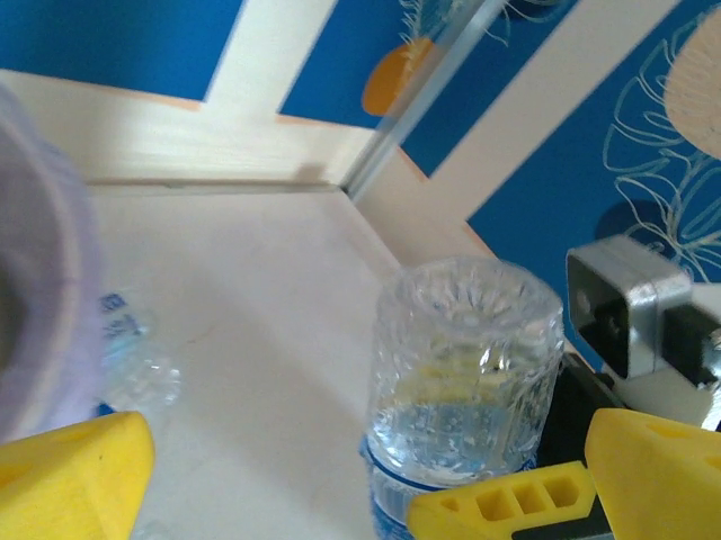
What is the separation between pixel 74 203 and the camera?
6.25 inches

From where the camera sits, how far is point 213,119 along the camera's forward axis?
0.619m

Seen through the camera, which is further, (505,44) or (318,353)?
(505,44)

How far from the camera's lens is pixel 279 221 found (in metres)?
0.725

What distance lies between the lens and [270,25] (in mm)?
555

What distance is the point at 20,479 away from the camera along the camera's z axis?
0.214 ft

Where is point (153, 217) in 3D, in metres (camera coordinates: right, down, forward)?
(-0.272, -0.068, 0.579)

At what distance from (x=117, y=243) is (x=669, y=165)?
740 millimetres

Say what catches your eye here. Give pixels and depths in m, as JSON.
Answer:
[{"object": "held bottle", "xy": [468, 371], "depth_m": 0.146}]

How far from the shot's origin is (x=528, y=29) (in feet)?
2.327

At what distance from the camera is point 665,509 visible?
0.071m

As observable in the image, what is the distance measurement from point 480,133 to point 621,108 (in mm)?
220

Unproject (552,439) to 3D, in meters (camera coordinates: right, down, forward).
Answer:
(0.085, 0.076, 0.196)

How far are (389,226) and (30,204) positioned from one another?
795 mm

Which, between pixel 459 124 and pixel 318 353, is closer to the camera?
pixel 318 353

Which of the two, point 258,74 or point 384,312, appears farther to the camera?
point 258,74

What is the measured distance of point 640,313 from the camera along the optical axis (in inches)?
5.77

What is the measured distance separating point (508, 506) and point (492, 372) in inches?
1.78
